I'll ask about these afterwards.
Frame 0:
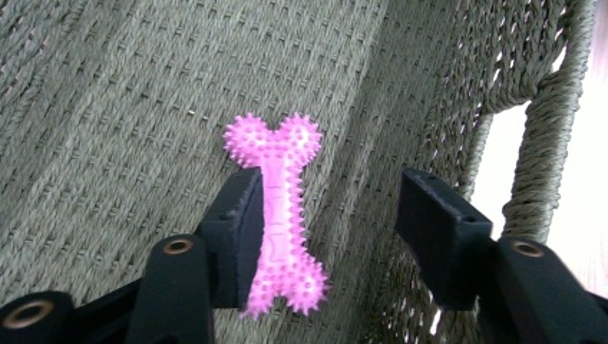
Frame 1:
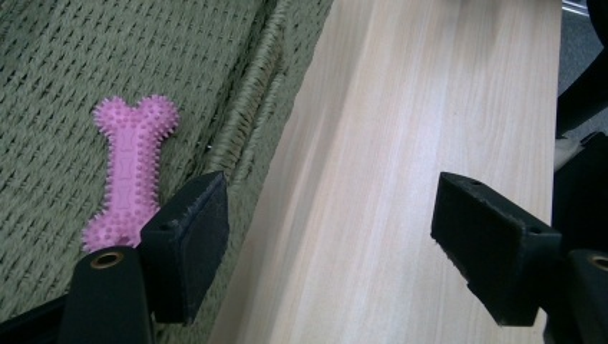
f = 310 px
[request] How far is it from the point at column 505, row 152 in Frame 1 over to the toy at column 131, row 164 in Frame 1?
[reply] 30.3 centimetres
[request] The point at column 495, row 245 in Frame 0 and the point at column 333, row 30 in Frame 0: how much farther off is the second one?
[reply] 15.8 centimetres
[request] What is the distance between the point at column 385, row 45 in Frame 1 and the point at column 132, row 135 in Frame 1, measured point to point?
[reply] 23.2 centimetres
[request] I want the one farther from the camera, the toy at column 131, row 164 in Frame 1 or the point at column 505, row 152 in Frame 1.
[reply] the point at column 505, row 152 in Frame 1
